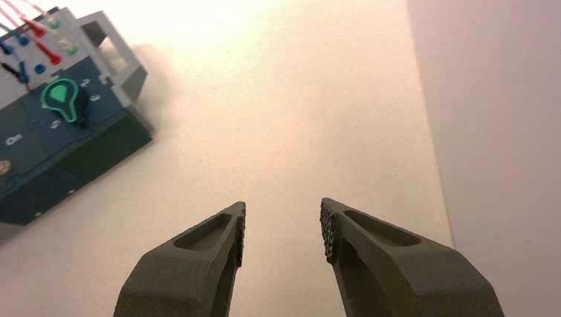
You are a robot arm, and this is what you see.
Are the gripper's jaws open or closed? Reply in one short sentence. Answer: The gripper is open.
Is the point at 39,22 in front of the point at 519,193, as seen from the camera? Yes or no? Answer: no
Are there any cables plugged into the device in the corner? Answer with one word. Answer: Yes
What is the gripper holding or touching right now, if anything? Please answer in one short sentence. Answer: The gripper isn't holding anything.
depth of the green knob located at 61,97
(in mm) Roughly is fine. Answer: 351 millimetres
